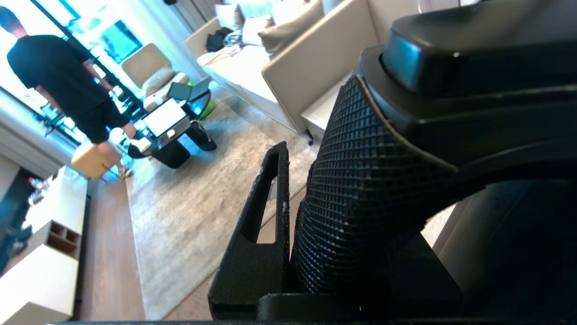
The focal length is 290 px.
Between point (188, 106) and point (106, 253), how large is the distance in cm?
152.9

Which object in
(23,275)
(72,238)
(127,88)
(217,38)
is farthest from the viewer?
(127,88)

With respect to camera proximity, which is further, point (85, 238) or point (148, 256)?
point (85, 238)

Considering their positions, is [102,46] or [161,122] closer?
[161,122]

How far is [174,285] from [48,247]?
49.98 inches

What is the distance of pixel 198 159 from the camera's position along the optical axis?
2.90 meters

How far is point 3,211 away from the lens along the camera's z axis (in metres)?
2.88

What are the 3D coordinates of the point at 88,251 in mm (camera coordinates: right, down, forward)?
(-1970, 838, 2812)

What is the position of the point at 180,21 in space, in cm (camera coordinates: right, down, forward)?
(-142.3, -189.2, 377.6)

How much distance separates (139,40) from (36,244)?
9.452 ft

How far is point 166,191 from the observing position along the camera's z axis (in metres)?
2.81

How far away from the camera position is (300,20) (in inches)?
69.41

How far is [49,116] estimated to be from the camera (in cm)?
381.8

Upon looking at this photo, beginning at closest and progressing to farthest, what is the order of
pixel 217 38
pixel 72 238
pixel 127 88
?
1. pixel 72 238
2. pixel 217 38
3. pixel 127 88

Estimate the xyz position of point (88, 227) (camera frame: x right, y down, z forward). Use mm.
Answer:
(-2222, 674, 3167)

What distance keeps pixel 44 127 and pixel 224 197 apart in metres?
3.25

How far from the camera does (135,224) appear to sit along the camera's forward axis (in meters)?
2.70

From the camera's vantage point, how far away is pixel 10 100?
3635 mm

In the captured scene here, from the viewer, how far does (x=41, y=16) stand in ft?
11.46

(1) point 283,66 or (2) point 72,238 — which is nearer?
(1) point 283,66

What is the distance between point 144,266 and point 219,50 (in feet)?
8.22

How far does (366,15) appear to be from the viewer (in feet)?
6.18

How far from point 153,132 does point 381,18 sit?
77.26 inches
